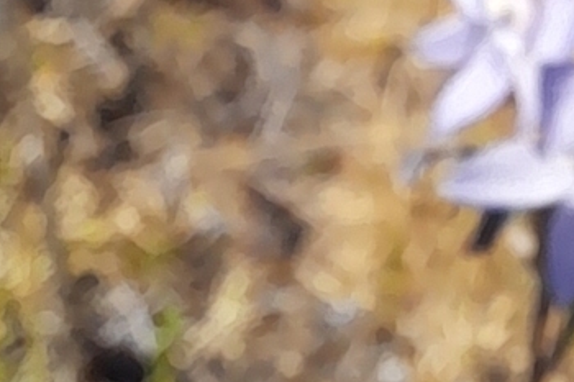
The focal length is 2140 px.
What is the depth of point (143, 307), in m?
0.27
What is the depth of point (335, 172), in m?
0.29
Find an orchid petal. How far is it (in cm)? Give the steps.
Position in the image: (509, 179)
Endpoints: (438, 187), (573, 174)
Apparent size = sqrt((573 - 438)^2 + (187 - 174)^2) = 136 px
True size: about 1.4 cm
Distance = focal length * true size / apparent size = 2140 * 1.4 / 136 = 22.0 cm
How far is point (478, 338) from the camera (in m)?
0.27
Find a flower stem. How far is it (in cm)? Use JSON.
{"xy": [561, 341], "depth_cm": 22.8}
